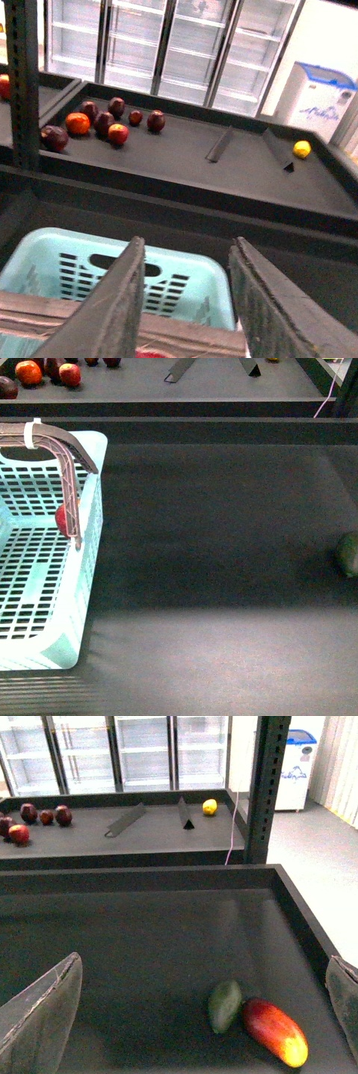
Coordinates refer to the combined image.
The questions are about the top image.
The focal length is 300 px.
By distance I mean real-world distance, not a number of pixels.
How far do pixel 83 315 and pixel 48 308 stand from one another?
0.175 m

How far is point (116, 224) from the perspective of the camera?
72.0 cm

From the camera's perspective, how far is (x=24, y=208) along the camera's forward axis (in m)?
0.674

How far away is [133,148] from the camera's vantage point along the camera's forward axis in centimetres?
110.0

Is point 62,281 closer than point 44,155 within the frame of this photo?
Yes

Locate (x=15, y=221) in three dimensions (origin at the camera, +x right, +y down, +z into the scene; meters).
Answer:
(-0.364, 0.094, 0.637)

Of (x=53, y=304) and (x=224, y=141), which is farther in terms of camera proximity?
(x=224, y=141)

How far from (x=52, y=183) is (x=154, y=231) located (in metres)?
0.272

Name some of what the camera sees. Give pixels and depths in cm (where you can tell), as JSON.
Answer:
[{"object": "apple", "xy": [146, 353]}, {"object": "handle", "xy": [34, 313], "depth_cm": 20.1}]

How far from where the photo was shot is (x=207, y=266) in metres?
0.418

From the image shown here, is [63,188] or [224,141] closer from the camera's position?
[63,188]

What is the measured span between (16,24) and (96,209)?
1.384ft

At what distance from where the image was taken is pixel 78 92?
1250 mm

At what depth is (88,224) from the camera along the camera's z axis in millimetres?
696

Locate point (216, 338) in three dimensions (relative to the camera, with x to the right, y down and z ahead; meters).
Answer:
(0.027, 0.119, 0.221)

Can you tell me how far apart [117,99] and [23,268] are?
100.7 cm

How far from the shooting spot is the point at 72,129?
1.058 meters

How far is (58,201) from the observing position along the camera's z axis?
0.720m
